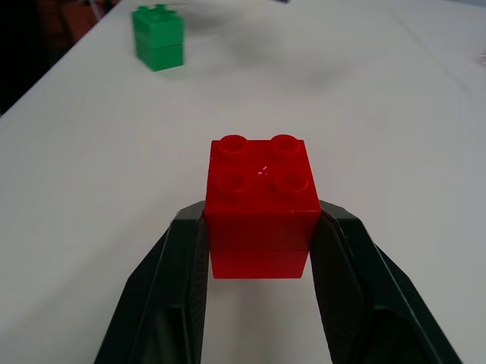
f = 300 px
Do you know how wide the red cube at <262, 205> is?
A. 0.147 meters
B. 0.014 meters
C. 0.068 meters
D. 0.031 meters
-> D
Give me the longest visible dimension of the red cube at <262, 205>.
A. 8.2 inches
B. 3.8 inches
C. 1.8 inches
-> C
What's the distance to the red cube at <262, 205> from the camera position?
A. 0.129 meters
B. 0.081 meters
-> B
